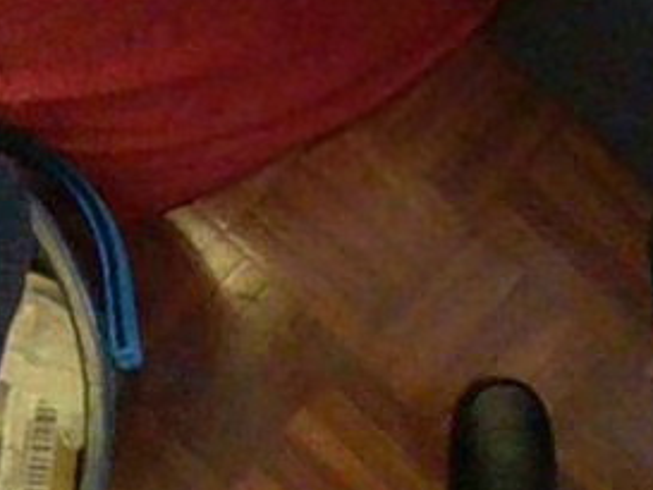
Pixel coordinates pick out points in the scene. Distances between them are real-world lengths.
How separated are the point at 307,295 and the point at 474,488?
0.166m

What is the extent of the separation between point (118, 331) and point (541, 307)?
0.350 m

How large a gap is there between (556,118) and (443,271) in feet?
0.437

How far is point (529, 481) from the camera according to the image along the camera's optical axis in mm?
632

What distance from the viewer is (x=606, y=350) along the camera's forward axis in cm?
66.9

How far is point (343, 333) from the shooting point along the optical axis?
0.666m

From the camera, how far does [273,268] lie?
2.188 feet

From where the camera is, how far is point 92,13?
1.127ft

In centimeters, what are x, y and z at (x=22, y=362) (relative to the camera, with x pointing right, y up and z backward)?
(-15.5, -5.9, -48.6)

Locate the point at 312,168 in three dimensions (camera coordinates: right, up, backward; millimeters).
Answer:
(-12, 54, -669)

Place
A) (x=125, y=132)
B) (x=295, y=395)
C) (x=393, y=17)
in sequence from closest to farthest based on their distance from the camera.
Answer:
(x=125, y=132), (x=393, y=17), (x=295, y=395)

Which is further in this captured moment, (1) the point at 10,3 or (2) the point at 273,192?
(2) the point at 273,192

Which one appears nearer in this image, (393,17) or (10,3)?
(10,3)

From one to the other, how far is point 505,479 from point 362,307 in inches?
5.63

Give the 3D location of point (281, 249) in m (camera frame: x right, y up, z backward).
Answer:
(-0.033, -0.003, -0.668)

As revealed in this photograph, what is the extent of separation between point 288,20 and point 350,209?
237mm

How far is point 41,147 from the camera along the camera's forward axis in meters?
0.437

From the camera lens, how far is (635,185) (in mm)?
675

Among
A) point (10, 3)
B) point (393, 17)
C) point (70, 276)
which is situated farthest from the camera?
point (393, 17)

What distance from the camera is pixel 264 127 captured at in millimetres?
564

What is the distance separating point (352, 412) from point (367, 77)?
228 mm

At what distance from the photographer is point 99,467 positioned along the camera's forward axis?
393 mm

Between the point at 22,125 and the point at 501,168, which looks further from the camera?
the point at 501,168
